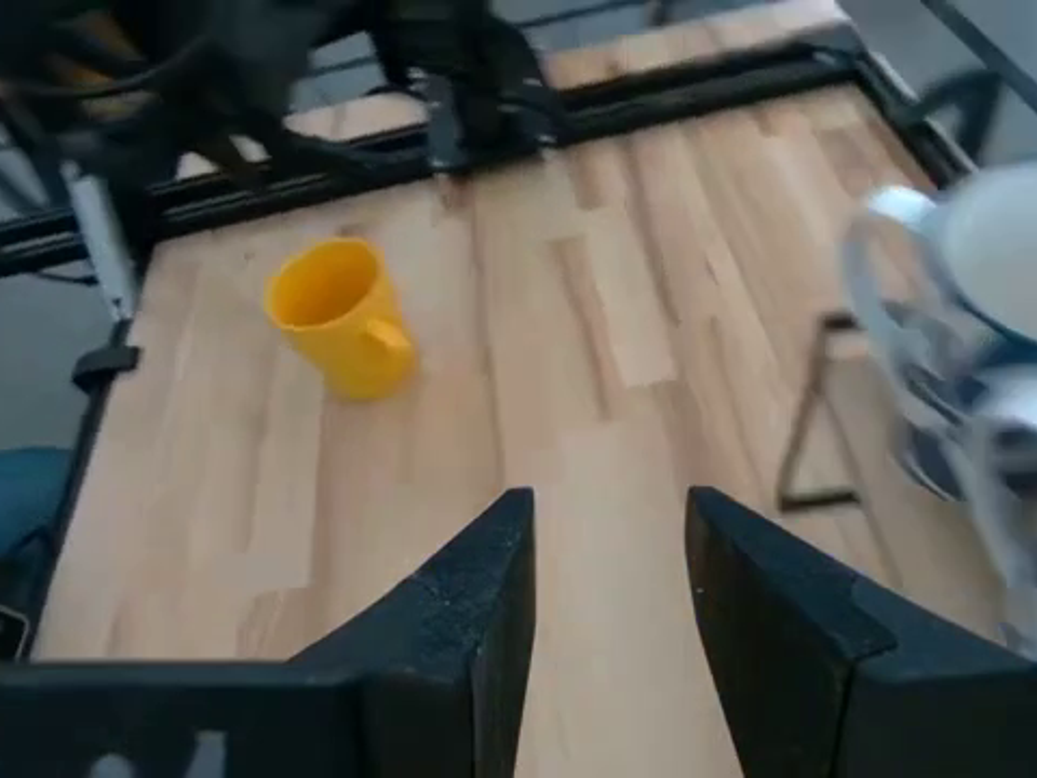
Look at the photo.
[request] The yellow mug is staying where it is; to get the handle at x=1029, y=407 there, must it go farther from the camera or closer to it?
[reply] farther
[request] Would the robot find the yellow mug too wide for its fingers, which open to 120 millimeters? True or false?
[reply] false
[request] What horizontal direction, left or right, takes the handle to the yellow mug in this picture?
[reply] left
